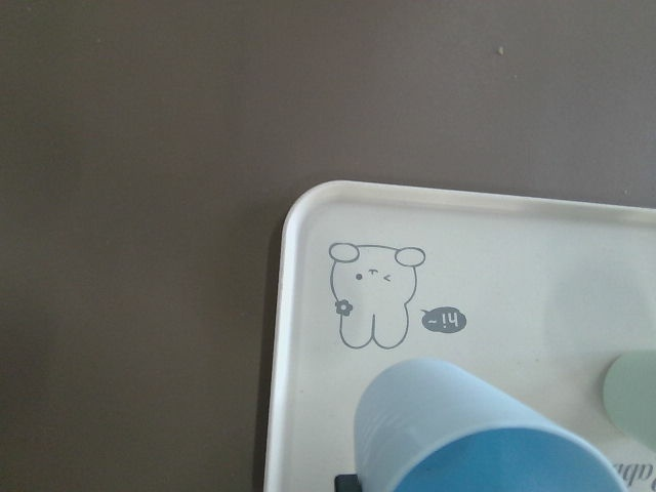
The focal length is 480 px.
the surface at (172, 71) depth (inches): 11
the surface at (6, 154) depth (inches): 10
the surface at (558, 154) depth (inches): 12
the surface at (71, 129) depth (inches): 10
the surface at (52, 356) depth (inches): 10
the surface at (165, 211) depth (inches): 11
